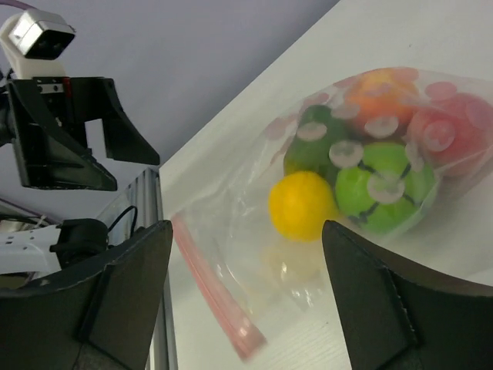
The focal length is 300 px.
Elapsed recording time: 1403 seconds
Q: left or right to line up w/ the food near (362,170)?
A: Right
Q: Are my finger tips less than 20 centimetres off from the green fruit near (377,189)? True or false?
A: True
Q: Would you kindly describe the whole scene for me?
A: A clear plastic bag with white patterning holds colourful produce in green, yellow, orange and red, resting on a white surface. Dark gripper fingers reach in from the bottom of the view, and another black, jointed gripper is visible at the left. The background beyond the surface is grey and blurry.
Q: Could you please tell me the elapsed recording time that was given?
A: 1403 seconds
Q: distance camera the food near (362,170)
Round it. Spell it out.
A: Twenty-six centimetres
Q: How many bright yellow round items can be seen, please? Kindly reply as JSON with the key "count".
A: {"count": 1}
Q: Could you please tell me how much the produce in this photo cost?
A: Sorry, the photo can't show that.
